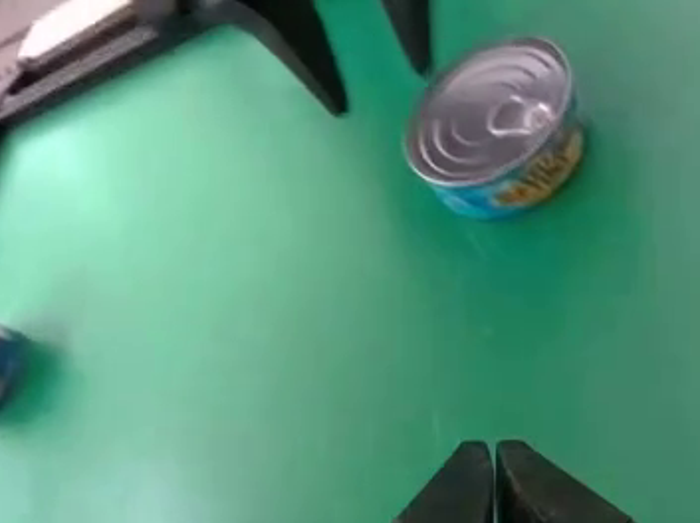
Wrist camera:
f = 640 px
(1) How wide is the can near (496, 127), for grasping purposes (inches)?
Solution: 3.2
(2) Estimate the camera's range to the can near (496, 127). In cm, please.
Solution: 29.4
